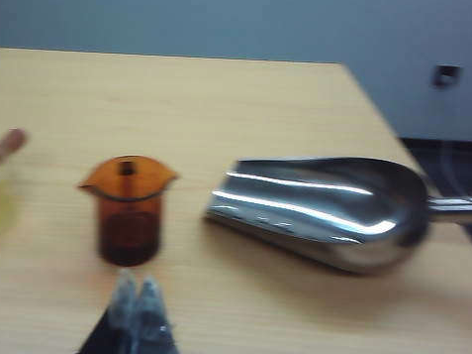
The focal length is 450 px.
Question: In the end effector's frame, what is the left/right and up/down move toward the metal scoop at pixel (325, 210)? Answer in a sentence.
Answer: Move 120 millimetres to the right and 173 millimetres down.

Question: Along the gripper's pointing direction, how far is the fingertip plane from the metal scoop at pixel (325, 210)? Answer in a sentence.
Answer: I'd say 209 millimetres.

